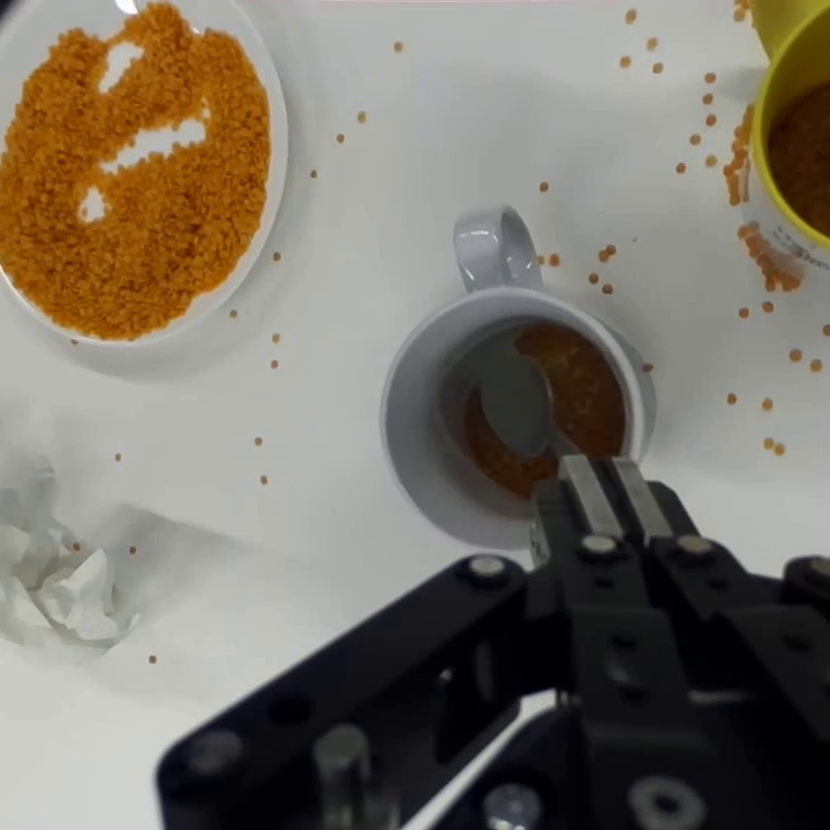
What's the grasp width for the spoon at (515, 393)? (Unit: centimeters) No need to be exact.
3 centimeters
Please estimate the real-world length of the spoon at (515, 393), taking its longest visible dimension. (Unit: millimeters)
48 millimeters
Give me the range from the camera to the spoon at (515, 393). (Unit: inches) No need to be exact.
14 inches
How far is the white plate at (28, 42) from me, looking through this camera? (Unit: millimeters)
416 millimeters
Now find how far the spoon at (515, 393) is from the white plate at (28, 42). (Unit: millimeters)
321 millimeters
